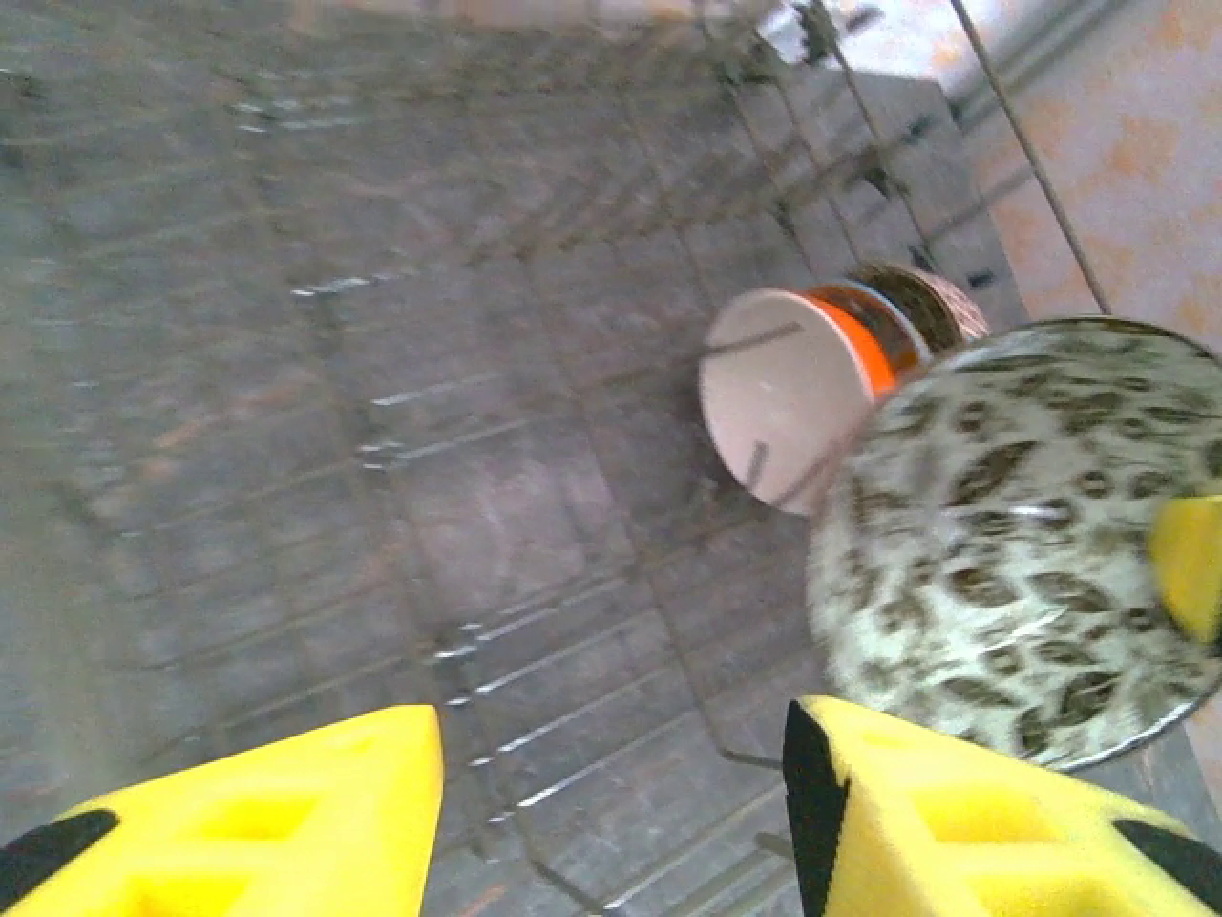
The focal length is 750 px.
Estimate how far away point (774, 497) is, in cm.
41.6
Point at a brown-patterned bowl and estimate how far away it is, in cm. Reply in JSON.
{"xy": [944, 314], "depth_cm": 38.5}
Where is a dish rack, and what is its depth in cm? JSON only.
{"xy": [367, 285], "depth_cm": 41.5}
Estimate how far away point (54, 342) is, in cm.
34.8
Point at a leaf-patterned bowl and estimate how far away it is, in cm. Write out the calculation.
Location: (986, 610)
Opposite edges: (812, 544), (1146, 544)
Span in pixels = 1146 - 812 = 334 px
Actual span ~ 9.1 cm
Distance = focal length * actual span / span in pixels = 750 * 9.1 / 334 = 20.4 cm
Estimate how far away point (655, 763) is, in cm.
40.2
